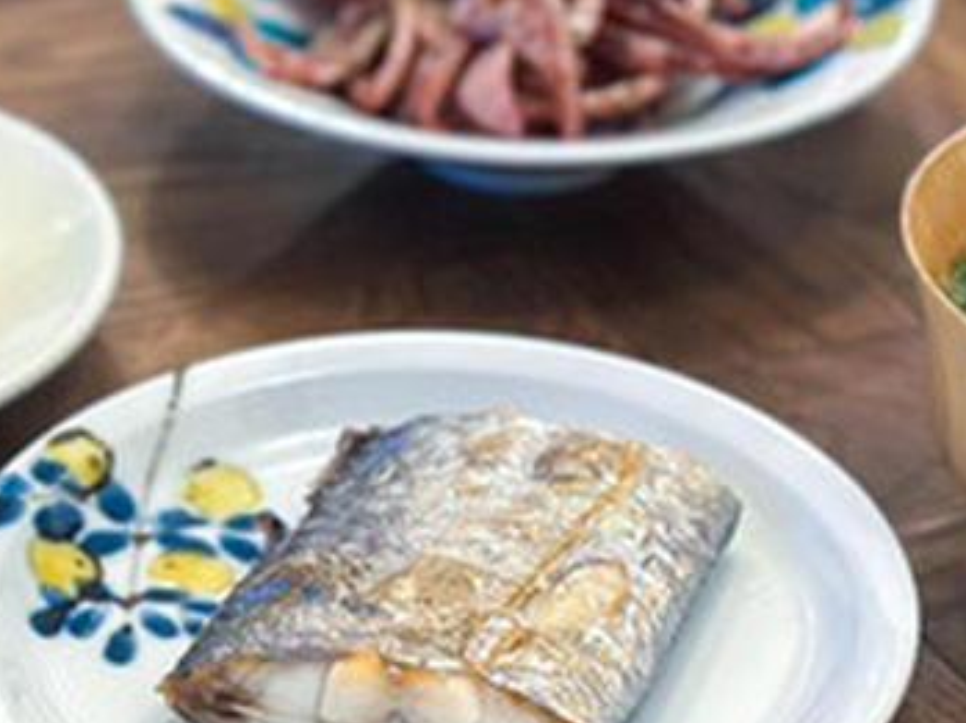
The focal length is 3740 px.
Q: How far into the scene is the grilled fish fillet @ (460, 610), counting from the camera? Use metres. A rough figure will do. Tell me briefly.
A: The depth of the grilled fish fillet @ (460, 610) is 0.61 m.
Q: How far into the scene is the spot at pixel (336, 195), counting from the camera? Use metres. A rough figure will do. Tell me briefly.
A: The depth of the spot at pixel (336, 195) is 0.79 m.
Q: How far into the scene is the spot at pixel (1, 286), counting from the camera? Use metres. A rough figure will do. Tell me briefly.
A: The depth of the spot at pixel (1, 286) is 0.74 m.
